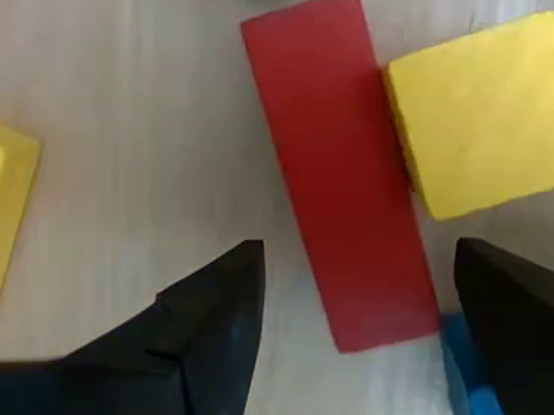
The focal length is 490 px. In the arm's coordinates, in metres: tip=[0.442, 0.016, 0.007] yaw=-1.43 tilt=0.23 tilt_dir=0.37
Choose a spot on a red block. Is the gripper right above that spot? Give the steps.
Red block: pixel (334, 174)
Spot straight below the gripper: (362, 256)
Error right in the picture ~ -0.006 m
Error up in the picture ~ 0.019 m
Picture right, in the arm's axes = (cos(yaw), sin(yaw)) = (cos(-1.43), sin(-1.43)) = (0.140, -0.990)
Picture up, in the arm's axes = (-sin(yaw), cos(yaw)) = (0.990, 0.140)
Move = error right * picture right + error up * picture up = -0.006 * (0.140, -0.990) + 0.019 * (0.990, 0.140) = (0.018, 0.009) m
New position = tip + move = (0.442, 0.016) + (0.018, 0.009) = (0.460, 0.025) m
Distance to move = sqrt(0.018**2 + 0.009**2) = 0.02012 m
Lined up (within 0.02 m)? 0.02012 >= 0.02, so no
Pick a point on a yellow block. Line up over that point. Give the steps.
Yellow block: pixel (489, 113)
Spot straight below the gripper: (362, 256)
Error right in the picture ~ 0.022 m
Error up in the picture ~ 0.032 m
Picture right, in the arm's axes = (cos(yaw), sin(yaw)) = (cos(-1.43), sin(-1.43)) = (0.140, -0.990)
Picture up, in the arm's axes = (-sin(yaw), cos(yaw)) = (0.990, 0.140)
Move = error right * picture right + error up * picture up = 0.022 * (0.140, -0.990) + 0.032 * (0.990, 0.140) = (0.035, -0.017) m
New position = tip + move = (0.442, 0.016) + (0.035, -0.017) = (0.477, -0.001) m
Distance to move = sqrt(0.035**2 + (-0.017)**2) = 0.039 m
Lined up before the move (within 0.02 m)? 0.039 >= 0.02, so no
